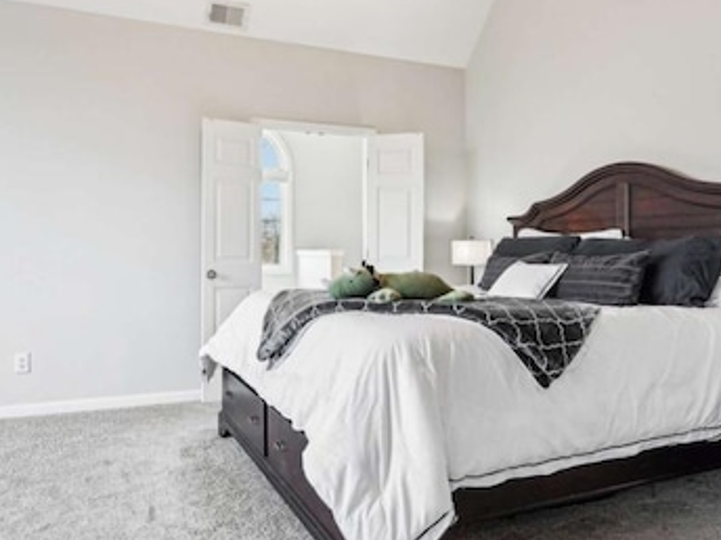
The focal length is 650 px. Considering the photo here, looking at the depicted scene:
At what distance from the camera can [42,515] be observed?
263 cm

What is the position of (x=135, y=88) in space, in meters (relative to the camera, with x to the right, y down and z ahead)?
(-1.56, -1.26, 4.45)

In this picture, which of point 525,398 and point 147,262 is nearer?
point 525,398

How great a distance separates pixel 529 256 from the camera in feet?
12.3

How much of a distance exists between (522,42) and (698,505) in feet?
11.1

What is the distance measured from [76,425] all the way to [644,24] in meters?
4.15

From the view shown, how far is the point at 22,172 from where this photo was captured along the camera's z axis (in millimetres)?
4184

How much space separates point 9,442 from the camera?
3630 millimetres

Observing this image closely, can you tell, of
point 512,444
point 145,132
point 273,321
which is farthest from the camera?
point 145,132

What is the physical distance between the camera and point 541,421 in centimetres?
220

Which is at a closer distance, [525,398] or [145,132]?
[525,398]

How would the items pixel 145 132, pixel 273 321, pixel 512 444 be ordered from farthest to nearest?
pixel 145 132
pixel 273 321
pixel 512 444

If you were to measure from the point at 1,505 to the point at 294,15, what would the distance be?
361 centimetres

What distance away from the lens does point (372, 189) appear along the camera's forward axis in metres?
5.15

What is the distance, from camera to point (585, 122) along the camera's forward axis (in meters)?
4.19

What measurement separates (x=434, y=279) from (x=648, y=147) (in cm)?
181

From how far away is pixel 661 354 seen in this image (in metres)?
2.48

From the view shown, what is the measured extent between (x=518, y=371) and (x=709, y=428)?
102 cm

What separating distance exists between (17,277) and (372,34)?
10.1 ft

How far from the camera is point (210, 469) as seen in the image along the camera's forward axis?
3171mm

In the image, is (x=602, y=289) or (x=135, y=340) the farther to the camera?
(x=135, y=340)

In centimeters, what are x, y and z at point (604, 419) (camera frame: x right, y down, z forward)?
(88, 54, 234)

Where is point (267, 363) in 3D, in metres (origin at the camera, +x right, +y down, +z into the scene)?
(-0.38, 0.37, 2.62)
